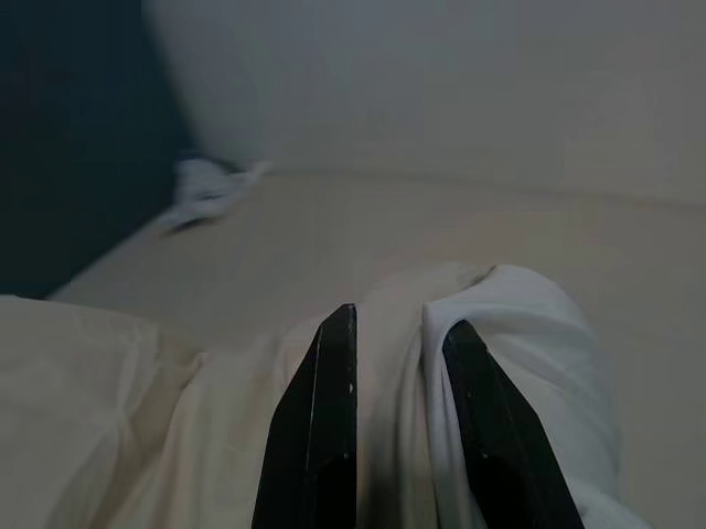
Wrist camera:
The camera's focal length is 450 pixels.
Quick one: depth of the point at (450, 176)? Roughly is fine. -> Depth: 894mm.
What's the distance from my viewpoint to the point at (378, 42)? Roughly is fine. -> The point at (378, 42) sits about 815mm away.
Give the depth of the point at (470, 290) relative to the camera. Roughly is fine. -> 132mm or so.
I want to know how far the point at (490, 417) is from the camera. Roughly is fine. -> Estimated at 73mm.
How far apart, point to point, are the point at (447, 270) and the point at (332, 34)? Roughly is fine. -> That's roughly 798mm.
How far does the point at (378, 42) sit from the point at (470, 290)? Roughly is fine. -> Close to 794mm.
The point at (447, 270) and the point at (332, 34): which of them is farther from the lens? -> The point at (332, 34) is further away.
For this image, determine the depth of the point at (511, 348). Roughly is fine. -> I'd estimate 118mm.
